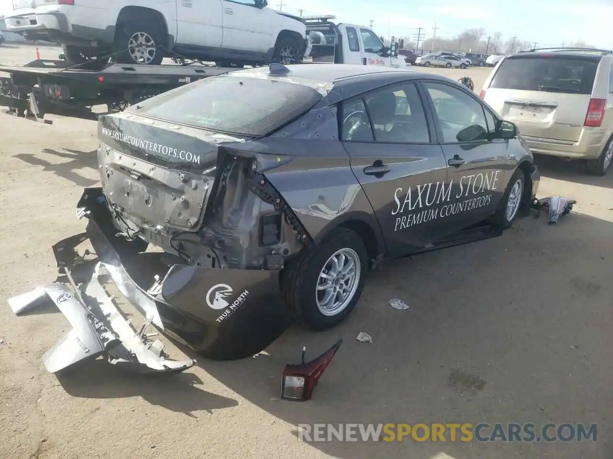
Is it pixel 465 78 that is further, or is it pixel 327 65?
pixel 465 78

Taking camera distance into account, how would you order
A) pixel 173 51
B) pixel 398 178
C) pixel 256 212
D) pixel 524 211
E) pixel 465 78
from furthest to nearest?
1. pixel 465 78
2. pixel 173 51
3. pixel 524 211
4. pixel 398 178
5. pixel 256 212

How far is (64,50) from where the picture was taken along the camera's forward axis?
847 centimetres

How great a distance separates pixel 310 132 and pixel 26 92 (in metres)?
6.18

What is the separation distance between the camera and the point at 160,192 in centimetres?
307

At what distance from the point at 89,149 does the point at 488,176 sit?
653cm

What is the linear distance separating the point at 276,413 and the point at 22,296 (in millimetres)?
2122

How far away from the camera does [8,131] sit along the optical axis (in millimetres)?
9656

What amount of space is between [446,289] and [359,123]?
172 cm

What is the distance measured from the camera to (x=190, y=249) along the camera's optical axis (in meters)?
3.04

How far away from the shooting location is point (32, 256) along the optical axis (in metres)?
4.38

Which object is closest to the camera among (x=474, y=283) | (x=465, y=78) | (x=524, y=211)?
(x=474, y=283)

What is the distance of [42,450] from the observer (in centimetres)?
246

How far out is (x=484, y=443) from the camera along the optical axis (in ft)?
8.73

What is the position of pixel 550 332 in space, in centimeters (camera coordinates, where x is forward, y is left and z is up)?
(372, -179, -76)

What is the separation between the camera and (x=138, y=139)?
320cm

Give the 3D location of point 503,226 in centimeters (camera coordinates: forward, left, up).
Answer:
(549, -214, 3)

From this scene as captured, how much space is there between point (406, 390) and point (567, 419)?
0.89m

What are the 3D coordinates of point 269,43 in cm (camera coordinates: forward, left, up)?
(996, 72, 367)

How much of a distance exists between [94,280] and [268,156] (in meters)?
1.64

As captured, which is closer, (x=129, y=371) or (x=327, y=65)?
(x=129, y=371)

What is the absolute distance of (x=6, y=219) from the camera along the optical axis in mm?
5156

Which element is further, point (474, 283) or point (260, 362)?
point (474, 283)
